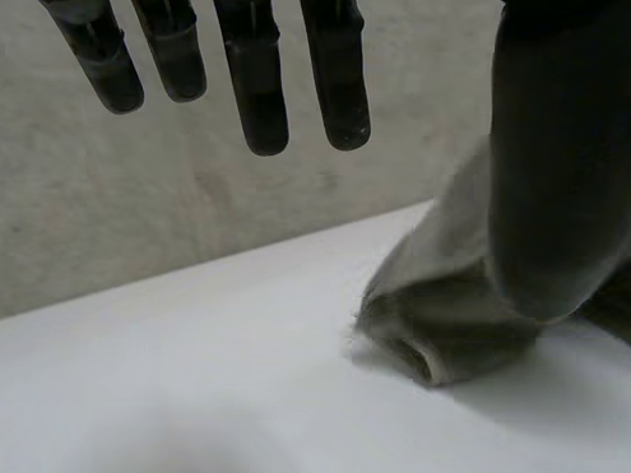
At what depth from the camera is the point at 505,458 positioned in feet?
0.836

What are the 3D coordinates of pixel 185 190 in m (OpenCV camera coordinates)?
(-0.174, -0.062, 0.678)

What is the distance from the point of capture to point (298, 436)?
0.989 feet

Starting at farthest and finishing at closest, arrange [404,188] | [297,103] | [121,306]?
1. [404,188]
2. [297,103]
3. [121,306]

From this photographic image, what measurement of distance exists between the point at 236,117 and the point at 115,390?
41.6 cm

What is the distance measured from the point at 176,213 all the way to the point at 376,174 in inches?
12.74

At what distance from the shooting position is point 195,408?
0.352 m

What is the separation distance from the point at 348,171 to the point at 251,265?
0.775 ft

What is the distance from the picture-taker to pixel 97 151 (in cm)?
62.3

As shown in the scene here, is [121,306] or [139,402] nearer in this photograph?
[139,402]

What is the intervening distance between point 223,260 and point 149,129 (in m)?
0.198

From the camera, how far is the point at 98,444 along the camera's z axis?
0.328 meters

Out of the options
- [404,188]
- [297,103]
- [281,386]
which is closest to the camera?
[281,386]

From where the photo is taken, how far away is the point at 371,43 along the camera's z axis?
0.771 meters

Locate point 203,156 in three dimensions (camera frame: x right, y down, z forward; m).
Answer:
(-0.151, -0.109, 0.683)

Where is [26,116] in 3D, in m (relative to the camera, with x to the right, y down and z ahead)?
(-0.333, -0.138, 0.584)

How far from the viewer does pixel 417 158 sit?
2.772 feet

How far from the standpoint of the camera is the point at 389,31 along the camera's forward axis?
78.2cm

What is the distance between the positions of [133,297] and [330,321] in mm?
275

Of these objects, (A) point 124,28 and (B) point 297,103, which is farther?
(B) point 297,103

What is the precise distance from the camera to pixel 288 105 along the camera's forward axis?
726mm

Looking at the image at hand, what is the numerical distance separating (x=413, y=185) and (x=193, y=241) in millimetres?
381

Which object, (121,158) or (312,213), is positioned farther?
(312,213)
